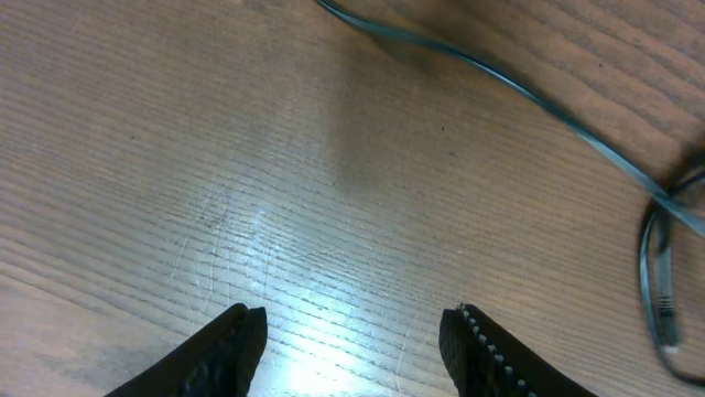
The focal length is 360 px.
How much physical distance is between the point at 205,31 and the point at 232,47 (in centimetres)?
1.5

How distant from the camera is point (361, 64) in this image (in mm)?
178

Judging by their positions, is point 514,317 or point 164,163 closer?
point 164,163

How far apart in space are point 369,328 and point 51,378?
0.618ft

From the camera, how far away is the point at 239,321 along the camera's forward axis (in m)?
0.080

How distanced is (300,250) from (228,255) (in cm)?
3.9

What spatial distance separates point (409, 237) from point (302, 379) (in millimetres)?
107

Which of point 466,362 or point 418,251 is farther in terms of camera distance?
point 418,251

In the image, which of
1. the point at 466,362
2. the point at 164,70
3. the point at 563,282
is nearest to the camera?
the point at 466,362

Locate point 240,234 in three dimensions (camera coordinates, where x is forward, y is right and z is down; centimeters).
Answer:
(19.3, -6.2, 1.9)

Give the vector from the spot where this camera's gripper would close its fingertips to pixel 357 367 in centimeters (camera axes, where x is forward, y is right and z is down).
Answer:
(11.5, 0.2, 6.6)

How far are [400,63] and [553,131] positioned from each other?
3.47 inches

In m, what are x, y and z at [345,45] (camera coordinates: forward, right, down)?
(0.176, -0.005, -0.076)

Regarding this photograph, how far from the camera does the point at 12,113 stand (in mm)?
178

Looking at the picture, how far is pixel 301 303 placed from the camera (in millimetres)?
202

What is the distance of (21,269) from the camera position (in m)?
0.194

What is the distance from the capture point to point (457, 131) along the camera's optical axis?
0.186 metres

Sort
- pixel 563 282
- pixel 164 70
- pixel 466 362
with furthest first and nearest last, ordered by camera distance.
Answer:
pixel 563 282 → pixel 164 70 → pixel 466 362

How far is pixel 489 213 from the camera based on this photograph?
0.195 m

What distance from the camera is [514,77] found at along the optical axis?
0.181 m

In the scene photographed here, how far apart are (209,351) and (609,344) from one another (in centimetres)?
23.7

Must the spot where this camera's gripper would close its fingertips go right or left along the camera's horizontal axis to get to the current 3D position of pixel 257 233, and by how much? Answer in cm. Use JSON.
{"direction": "left", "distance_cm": 5.2}

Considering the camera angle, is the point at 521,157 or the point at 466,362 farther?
the point at 521,157

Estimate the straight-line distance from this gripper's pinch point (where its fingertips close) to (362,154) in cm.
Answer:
10.8

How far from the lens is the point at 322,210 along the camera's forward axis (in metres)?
0.192

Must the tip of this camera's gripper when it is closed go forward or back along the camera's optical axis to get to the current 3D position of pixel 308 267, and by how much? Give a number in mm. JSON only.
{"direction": "forward", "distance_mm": 103}

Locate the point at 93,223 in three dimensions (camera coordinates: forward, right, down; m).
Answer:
(0.190, -0.141, 0.013)
